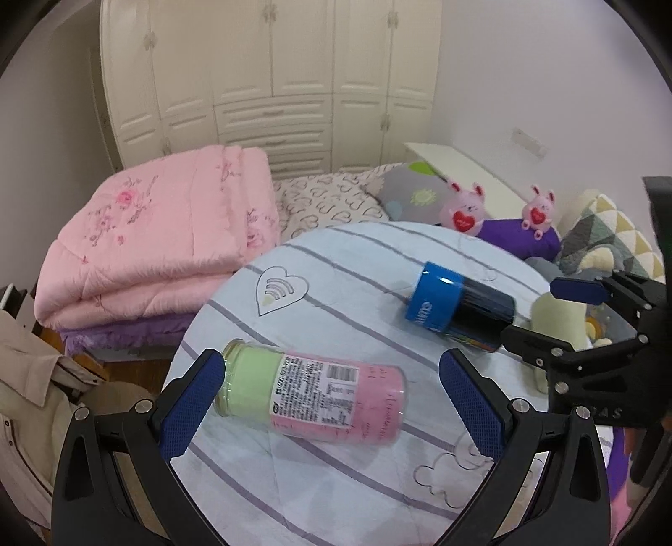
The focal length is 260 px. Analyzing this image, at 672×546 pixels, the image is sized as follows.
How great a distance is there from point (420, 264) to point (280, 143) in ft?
5.317

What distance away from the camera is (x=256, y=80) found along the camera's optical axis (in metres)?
1.236

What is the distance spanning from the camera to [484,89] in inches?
39.88

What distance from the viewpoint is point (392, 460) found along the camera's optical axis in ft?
0.557

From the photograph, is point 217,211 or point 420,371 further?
point 217,211

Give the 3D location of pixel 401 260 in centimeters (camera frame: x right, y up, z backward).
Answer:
(9.3, 2.1, -33.0)

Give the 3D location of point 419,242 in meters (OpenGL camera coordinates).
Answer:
(0.129, 0.049, -0.356)

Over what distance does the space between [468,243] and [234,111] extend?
1.651 m

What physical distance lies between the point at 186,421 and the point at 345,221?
108.7cm

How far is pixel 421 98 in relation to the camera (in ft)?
4.917

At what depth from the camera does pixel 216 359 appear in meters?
0.100

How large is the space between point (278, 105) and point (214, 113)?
1.396ft

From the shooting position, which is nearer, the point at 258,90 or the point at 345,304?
the point at 345,304

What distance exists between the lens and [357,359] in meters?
0.235

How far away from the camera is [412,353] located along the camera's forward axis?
0.240 meters

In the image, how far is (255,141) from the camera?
1.543 m

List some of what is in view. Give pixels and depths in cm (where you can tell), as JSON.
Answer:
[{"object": "blue-and-black cup", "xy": [460, 313], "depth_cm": 21.5}, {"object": "pale green cup", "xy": [559, 328]}, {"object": "folded pink quilt", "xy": [160, 235], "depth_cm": 62.0}, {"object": "green-and-pink labelled cup", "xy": [311, 397], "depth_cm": 15.2}, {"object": "round striped table", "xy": [336, 496], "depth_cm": 14.8}]

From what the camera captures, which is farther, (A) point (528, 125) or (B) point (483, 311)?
(A) point (528, 125)
